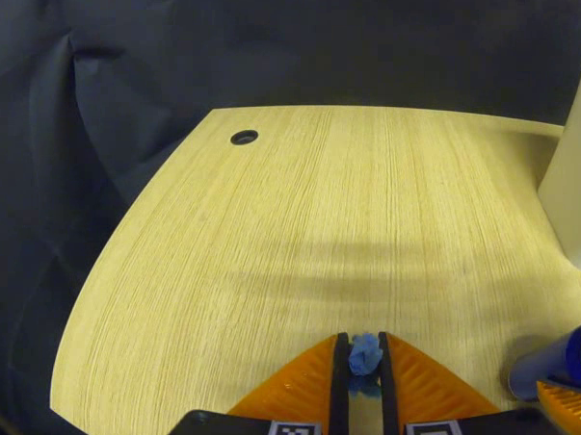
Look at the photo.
nearer of the surface at (412,64) and the surface at (161,78): The surface at (412,64)
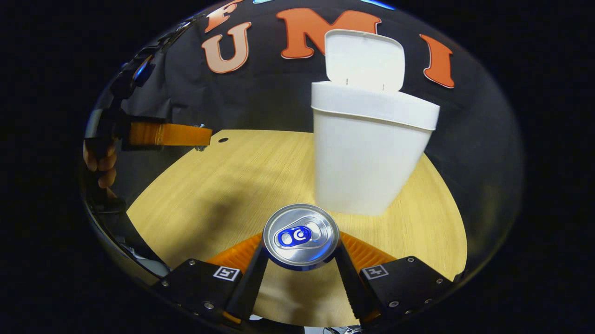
nearer of the surface at (353,99) and the surface at (305,250): The surface at (305,250)
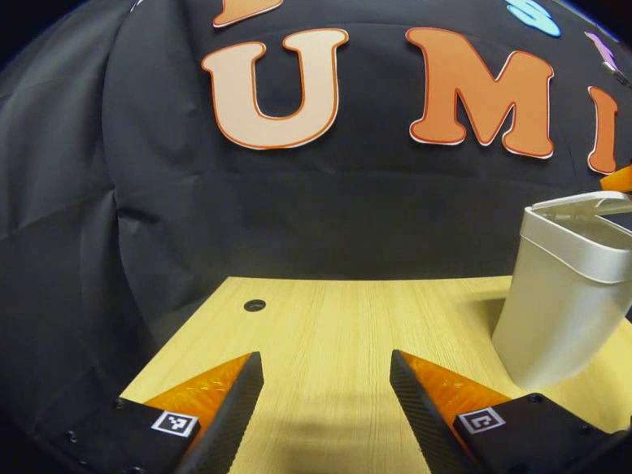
nearer of the surface at (484,398) and the surface at (371,291): The surface at (484,398)
